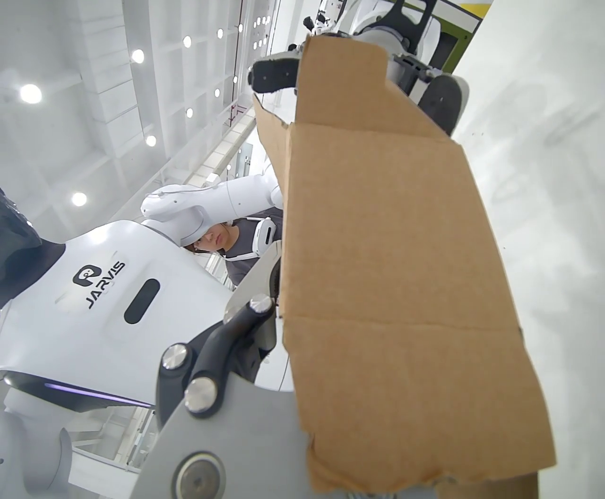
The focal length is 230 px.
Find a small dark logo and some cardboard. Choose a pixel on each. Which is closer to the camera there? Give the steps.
Small dark logo: at (89, 271), depth ~ 29.5 cm
Cardboard: at (417, 382), depth ~ 5.2 cm
Comparison: 5.2 < 29.5
Closer to the camera: cardboard
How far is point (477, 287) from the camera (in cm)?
6.4
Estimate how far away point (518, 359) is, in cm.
5.4
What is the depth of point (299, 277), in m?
0.065
